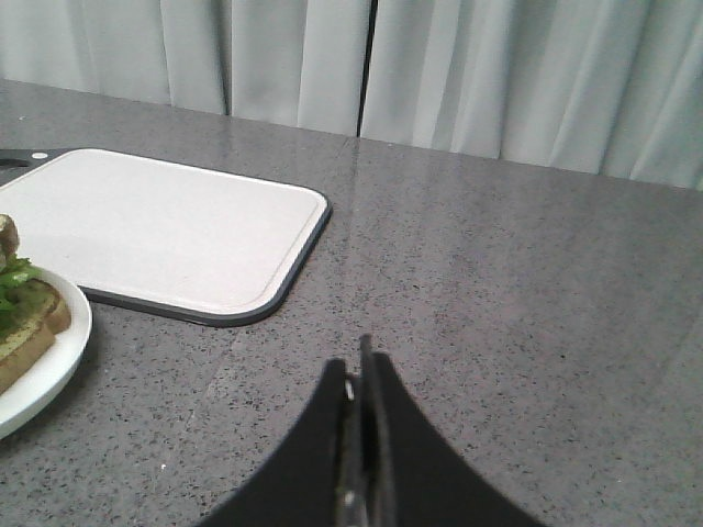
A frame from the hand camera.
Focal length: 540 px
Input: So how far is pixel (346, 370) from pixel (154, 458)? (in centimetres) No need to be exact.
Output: 23 centimetres.
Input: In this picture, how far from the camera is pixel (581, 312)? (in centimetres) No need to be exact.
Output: 45 centimetres.
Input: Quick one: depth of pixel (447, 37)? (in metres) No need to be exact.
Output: 0.68 metres.
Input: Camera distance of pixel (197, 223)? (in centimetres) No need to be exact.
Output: 50 centimetres.
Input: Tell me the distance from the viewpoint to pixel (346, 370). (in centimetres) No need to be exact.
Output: 10 centimetres.
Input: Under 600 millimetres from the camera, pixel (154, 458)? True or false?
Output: True.
